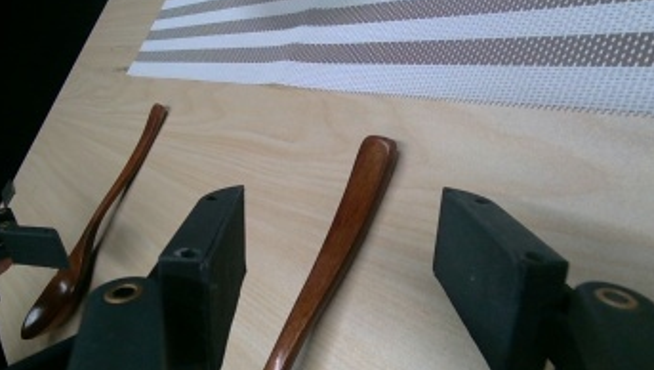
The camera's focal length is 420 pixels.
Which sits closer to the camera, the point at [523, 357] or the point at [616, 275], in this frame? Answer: the point at [523, 357]
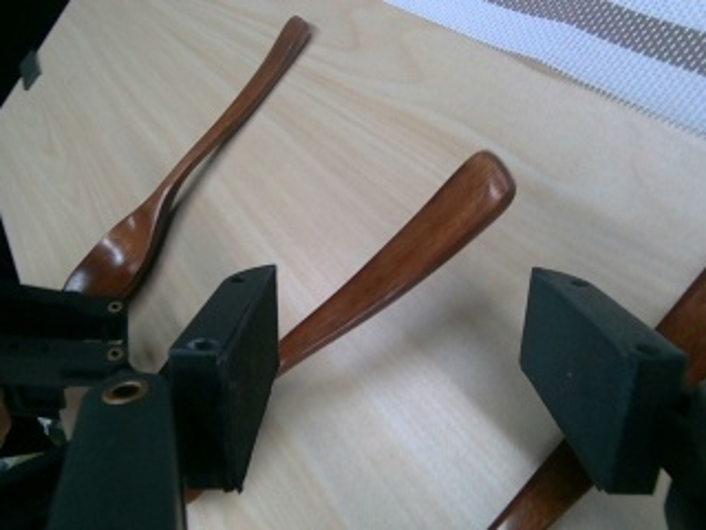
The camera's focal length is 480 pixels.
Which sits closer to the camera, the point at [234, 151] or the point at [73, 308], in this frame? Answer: the point at [73, 308]
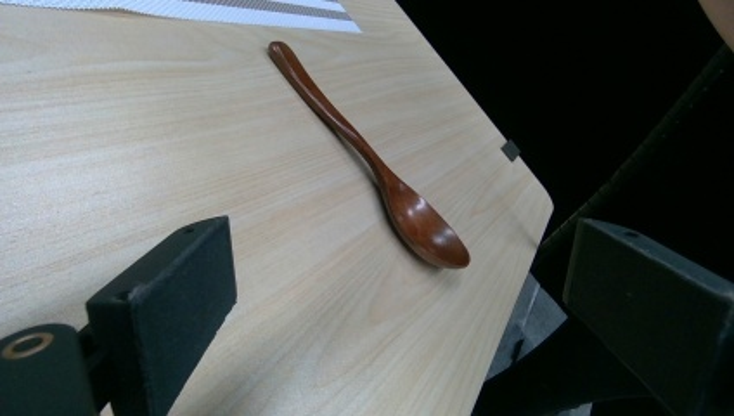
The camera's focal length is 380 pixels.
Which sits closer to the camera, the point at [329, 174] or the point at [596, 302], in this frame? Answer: the point at [596, 302]
